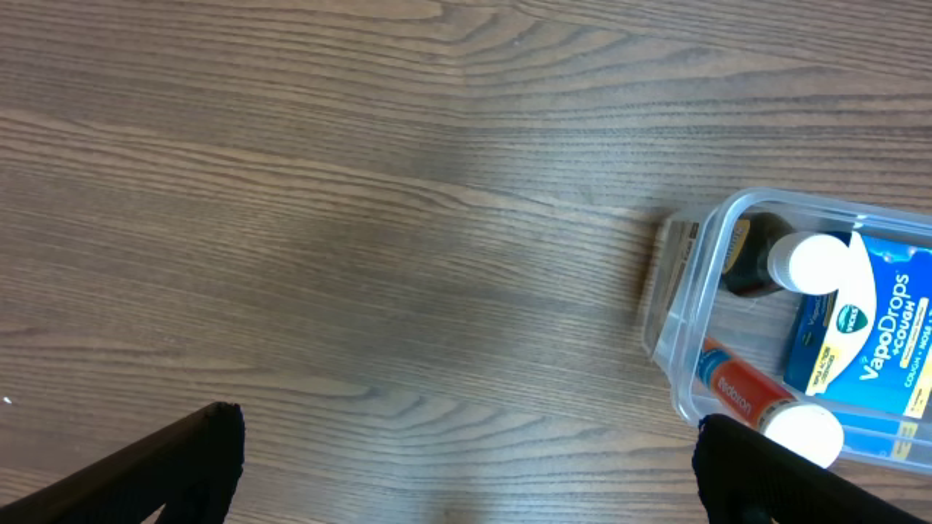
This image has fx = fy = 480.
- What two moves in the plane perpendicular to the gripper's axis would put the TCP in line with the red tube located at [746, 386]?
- Right by 14.6 cm, then down by 9.3 cm
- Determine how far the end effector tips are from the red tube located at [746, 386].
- Approx. 21.1 cm
